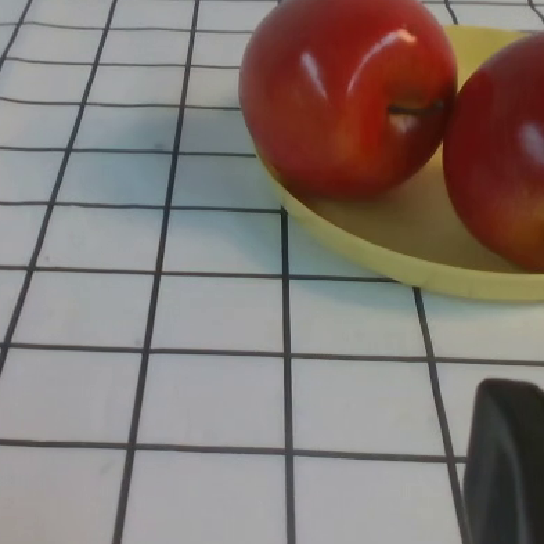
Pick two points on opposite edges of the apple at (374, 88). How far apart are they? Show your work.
Actual size ≈ 8.0 cm
Opposite edges: (240, 88), (456, 88)
Size in pixels = 456 − 240 = 216 px
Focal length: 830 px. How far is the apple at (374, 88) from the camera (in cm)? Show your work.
Distance from the camera = focal length × actual size ÷ size in pixels = 830 × 8.0 ÷ 216 = 30.7 cm
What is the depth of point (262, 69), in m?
0.309
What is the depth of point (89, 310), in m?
0.308
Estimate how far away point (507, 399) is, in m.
0.104
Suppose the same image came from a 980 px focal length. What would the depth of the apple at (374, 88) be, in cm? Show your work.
Distance from the camera = focal length × actual size ÷ size in pixels = 980 × 8.0 ÷ 216 = 36.3 cm
